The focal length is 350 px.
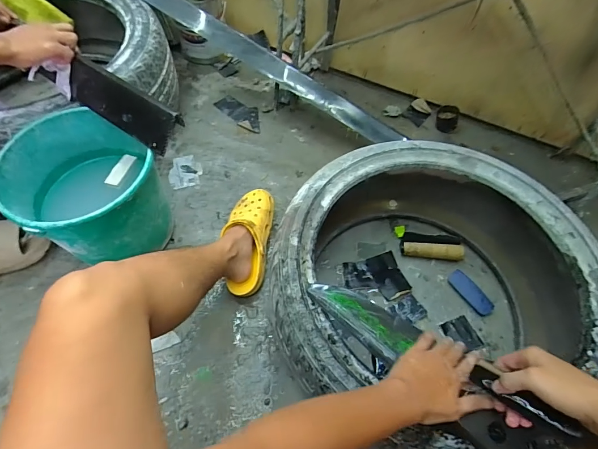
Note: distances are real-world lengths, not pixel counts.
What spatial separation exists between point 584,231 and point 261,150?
2.487 ft

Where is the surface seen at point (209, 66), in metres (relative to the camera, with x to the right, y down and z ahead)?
(-0.311, -0.548, 1.214)

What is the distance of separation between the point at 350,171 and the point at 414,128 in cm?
43.1

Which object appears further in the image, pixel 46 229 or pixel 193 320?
pixel 193 320

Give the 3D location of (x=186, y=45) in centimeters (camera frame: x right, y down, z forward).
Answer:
(-37.6, -60.0, 116.9)

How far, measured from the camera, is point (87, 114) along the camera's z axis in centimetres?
72.5

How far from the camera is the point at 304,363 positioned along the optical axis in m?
0.524

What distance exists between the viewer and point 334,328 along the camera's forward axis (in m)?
0.542

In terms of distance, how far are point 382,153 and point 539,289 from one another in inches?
18.31

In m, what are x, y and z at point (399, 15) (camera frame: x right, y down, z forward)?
(0.282, -0.590, 0.991)

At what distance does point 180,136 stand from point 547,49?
1000 mm

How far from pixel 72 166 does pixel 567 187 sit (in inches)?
49.01

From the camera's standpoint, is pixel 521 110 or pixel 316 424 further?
pixel 521 110

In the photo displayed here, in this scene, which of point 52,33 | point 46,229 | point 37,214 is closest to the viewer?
point 46,229

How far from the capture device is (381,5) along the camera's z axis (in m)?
0.995

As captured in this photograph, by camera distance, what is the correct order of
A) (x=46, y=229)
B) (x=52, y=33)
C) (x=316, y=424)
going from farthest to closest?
(x=52, y=33), (x=46, y=229), (x=316, y=424)

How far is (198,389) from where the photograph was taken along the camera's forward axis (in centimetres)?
69.0

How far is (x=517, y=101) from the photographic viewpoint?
99.7 cm

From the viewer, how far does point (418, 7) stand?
3.137 feet

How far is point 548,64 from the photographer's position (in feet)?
2.977

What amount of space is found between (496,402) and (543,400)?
8.2 cm

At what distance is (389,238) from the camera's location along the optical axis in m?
0.875

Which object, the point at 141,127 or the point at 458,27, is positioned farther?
the point at 458,27
